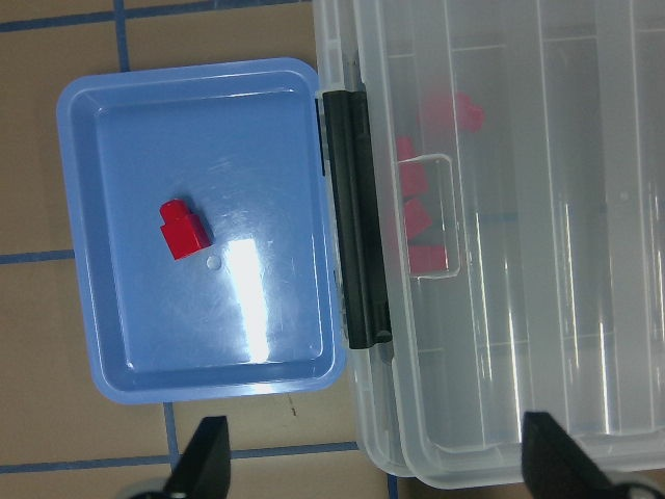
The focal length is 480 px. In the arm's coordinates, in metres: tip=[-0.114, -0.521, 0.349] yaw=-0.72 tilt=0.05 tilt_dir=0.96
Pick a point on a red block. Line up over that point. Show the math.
Red block: pixel (185, 236)
Where the gripper would land: (356, 317)
Gap right in the picture ~ -0.165 m
Gap up in the picture ~ 0.055 m
Picture right, in the arm's axes = (cos(yaw), sin(yaw)) = (cos(-0.72), sin(-0.72)) = (0.752, -0.659)
Picture up, in the arm's axes = (-sin(yaw), cos(yaw)) = (0.659, 0.752)
Move = gap right * picture right + gap up * picture up = -0.165 * (0.752, -0.659) + 0.055 * (0.659, 0.752) = (-0.088, 0.150) m
Target = tip + move = (-0.114, -0.521) + (-0.088, 0.150) = (-0.202, -0.371) m
Length of the move = sqrt((-0.088)**2 + 0.150**2) = 0.174 m
Lined up before the move (within 0.02 m)? 0.174 >= 0.02, so no
